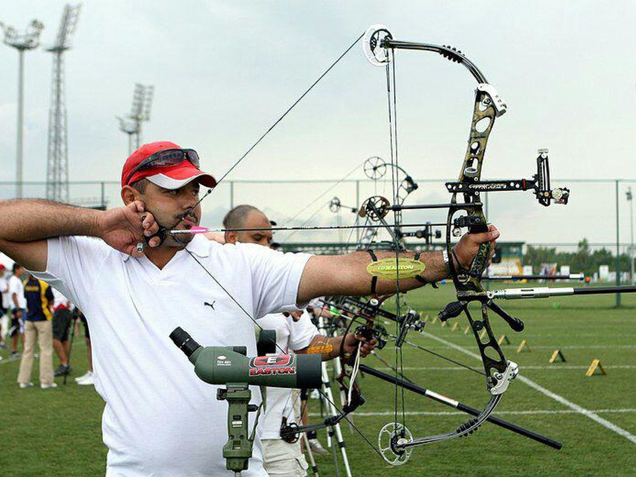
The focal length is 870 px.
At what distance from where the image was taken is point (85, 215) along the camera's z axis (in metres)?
2.73

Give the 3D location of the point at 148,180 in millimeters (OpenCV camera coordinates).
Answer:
(-548, -186, 2806)

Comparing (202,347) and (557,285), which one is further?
(557,285)

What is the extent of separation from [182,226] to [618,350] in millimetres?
14108

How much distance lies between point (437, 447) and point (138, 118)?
4787 centimetres

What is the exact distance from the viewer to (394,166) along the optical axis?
10.3 feet

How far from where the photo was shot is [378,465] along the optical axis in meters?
7.14

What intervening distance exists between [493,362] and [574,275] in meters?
0.60

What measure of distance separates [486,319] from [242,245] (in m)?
0.86

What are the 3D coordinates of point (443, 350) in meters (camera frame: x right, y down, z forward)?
(2.28, 2.04, 15.78)

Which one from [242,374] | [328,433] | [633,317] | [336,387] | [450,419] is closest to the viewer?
[242,374]

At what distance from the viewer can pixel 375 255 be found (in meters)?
2.69

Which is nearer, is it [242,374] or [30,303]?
[242,374]

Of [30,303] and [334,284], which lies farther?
[30,303]

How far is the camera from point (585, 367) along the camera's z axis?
43.2 ft

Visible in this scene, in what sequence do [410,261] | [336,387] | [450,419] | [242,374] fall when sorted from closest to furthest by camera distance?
1. [242,374]
2. [410,261]
3. [450,419]
4. [336,387]

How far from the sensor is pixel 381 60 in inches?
117

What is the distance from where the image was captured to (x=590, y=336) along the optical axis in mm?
18392

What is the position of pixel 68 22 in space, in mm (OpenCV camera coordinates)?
(-13571, -11709, 47283)

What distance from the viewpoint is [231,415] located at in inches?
85.5

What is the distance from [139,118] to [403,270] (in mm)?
52443

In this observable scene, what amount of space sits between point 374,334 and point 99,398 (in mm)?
7157

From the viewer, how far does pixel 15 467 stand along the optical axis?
7252 millimetres
